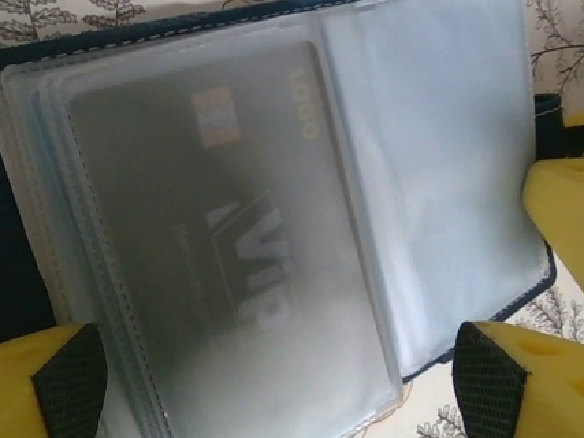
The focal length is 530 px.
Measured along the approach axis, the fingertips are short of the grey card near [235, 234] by 0.020 m.
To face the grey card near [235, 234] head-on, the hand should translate 0.008 m left and 0.010 m up.
